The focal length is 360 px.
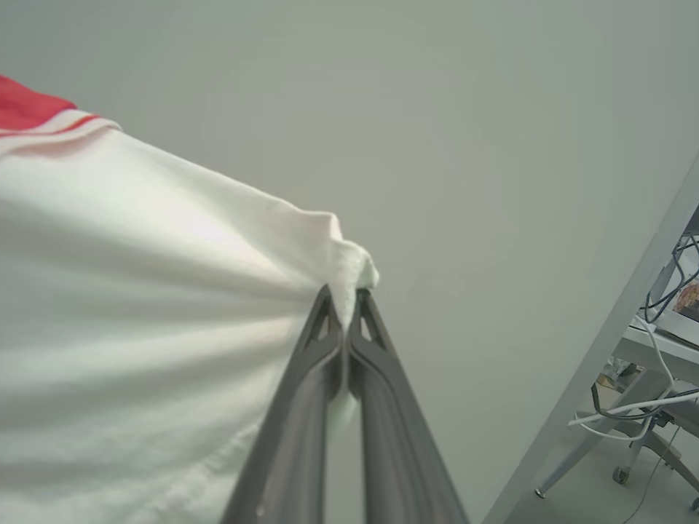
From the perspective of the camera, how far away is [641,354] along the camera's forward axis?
1.791ft

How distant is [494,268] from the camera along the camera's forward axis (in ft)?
1.31

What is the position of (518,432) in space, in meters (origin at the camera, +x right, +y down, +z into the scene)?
(0.210, 0.212, 0.448)

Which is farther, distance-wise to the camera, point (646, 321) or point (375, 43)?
point (646, 321)

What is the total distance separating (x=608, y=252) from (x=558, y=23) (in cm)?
23.6

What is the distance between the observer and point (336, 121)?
38.0cm

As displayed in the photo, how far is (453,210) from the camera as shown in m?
0.39

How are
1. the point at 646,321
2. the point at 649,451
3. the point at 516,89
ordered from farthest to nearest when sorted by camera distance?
the point at 649,451, the point at 646,321, the point at 516,89

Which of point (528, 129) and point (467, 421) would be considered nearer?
point (528, 129)

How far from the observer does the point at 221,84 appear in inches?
15.15

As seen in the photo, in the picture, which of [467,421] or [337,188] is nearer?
[337,188]

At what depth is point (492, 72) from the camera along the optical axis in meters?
0.36

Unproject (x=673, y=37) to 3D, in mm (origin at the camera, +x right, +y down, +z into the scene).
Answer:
(310, -215, 337)

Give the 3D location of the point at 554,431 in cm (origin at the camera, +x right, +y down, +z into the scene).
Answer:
(25.5, 21.1, 44.9)

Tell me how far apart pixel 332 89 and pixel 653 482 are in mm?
2336

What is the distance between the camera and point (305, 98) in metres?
0.38

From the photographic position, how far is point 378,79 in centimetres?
37.0

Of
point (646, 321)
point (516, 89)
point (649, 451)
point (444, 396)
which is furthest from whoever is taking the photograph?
point (649, 451)

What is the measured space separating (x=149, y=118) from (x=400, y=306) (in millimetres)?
362

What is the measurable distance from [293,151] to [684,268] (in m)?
0.64

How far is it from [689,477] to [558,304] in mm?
2198

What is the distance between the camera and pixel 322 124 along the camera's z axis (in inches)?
15.02

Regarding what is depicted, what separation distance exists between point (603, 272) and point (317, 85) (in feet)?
1.20
